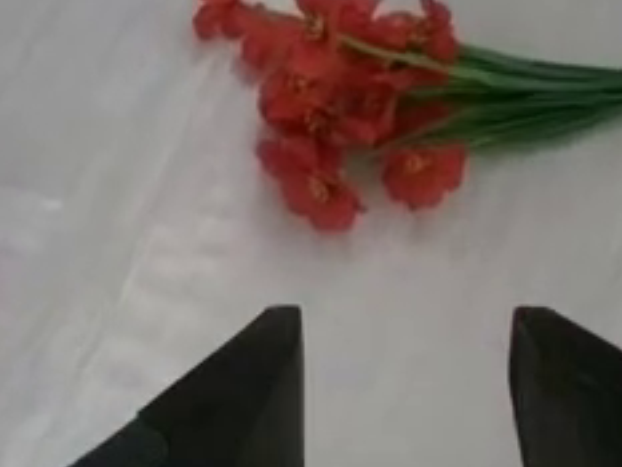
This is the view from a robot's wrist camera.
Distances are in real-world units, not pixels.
d(pixel 113,6, pixel 193,108) ... 62 millimetres
pixel 25,177-pixel 246,350 closer to camera ... pixel 246,350
pixel 193,108 depth value ... 331 millimetres
lens-to-pixel 113,6 distance ... 354 millimetres
